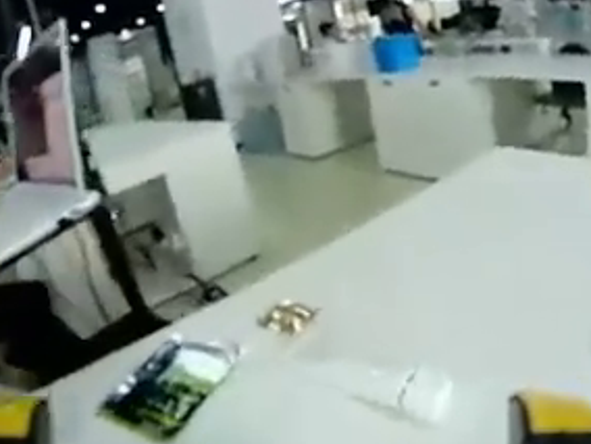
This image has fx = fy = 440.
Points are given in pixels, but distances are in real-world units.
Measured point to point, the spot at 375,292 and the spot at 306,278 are 0.1 m apart.
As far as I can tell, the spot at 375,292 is 0.5 m from the camera.
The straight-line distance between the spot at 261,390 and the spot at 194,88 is 4.6 m.
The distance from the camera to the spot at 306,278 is 0.6 m.
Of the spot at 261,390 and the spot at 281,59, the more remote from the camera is the spot at 281,59.
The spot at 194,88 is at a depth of 4.6 m.
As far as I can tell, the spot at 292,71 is 3.8 m from the camera.
